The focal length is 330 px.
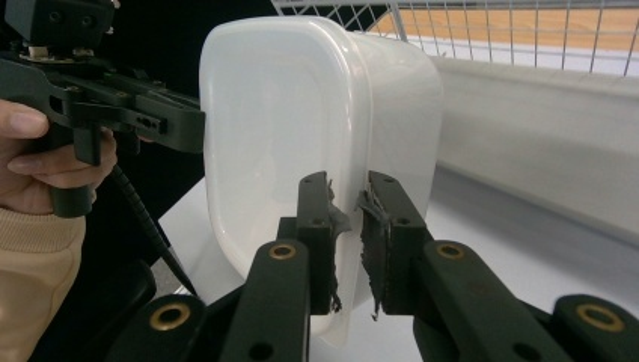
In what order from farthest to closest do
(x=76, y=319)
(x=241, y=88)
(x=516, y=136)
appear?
(x=76, y=319)
(x=516, y=136)
(x=241, y=88)

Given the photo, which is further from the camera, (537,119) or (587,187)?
(537,119)

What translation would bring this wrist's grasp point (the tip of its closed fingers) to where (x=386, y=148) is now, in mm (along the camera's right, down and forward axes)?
(17, -19, 11)

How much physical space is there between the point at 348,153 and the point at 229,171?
111mm

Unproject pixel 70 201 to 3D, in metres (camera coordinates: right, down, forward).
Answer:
(-0.179, 0.015, 0.234)

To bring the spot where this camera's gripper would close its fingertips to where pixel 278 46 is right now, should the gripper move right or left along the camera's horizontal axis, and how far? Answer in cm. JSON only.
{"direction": "left", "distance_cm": 2.5}

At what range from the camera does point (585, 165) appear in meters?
0.28

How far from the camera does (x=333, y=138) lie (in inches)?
4.15

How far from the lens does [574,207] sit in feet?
0.85

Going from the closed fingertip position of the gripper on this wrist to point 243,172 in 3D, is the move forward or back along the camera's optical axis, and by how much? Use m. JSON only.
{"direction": "forward", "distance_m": 0.070}

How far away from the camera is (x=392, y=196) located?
0.09 metres

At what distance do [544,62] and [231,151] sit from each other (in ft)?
1.21

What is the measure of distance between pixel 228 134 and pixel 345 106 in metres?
0.10

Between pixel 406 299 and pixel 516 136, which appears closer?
pixel 406 299

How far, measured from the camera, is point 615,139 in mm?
276

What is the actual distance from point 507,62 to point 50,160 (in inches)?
17.99

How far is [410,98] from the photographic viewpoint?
0.430ft

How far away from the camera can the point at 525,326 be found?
0.05 meters

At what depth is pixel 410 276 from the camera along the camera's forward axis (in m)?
0.07

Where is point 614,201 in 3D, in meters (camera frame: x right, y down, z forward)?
(0.226, 0.016, 0.249)

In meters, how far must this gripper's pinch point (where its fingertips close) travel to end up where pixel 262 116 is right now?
0.07

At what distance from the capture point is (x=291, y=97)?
5.16 inches

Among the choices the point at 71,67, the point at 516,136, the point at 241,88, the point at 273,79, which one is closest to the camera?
the point at 273,79

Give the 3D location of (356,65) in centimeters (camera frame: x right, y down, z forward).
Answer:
(1.1, -3.3, 9.5)

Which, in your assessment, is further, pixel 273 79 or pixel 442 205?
pixel 442 205

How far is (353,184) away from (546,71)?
36.2 centimetres

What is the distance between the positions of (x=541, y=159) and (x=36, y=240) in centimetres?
43.2
